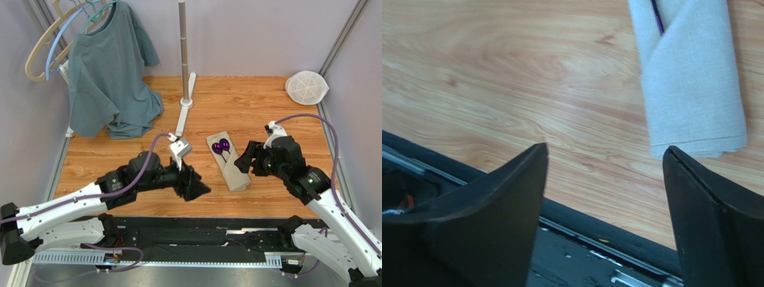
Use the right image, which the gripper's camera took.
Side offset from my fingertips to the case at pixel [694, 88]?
8.1 cm right
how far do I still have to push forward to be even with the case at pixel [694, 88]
11.3 cm
